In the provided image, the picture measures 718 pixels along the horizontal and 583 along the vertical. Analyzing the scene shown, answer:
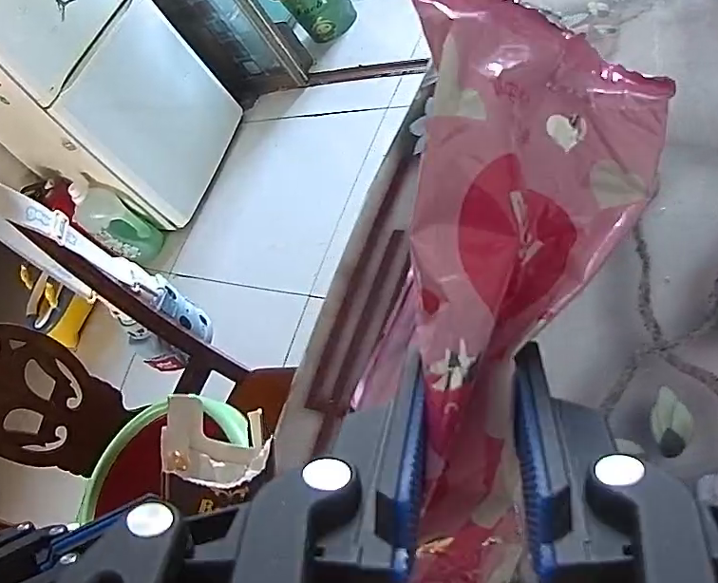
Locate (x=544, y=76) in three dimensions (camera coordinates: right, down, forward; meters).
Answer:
(0.037, -0.044, 0.109)

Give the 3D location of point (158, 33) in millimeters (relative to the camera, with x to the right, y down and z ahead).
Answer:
(-643, -747, 1584)

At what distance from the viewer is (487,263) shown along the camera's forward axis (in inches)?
4.19

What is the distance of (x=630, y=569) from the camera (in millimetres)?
63

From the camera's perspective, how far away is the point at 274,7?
1.82 m

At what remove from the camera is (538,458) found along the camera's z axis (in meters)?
0.08

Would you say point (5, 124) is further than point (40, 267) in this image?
Yes

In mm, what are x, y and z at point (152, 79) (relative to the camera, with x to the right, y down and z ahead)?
(-645, -607, 1604)

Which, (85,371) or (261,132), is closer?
(85,371)

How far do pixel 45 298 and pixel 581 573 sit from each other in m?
2.12

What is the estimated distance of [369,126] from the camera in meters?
1.60

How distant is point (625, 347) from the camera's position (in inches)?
10.38

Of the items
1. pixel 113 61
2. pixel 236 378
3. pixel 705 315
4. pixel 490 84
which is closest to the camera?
pixel 490 84

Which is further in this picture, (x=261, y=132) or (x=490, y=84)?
(x=261, y=132)

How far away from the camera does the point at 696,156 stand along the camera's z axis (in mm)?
284

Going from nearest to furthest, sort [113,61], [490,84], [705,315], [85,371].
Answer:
[490,84] → [705,315] → [85,371] → [113,61]

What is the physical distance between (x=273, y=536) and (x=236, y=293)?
1519 mm

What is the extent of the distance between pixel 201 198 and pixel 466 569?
185.0cm

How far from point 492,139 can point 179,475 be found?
17.7 centimetres

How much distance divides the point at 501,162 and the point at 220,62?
1990 millimetres

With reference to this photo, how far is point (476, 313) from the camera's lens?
0.344 ft

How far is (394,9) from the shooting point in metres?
1.85

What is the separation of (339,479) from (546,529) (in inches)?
1.18
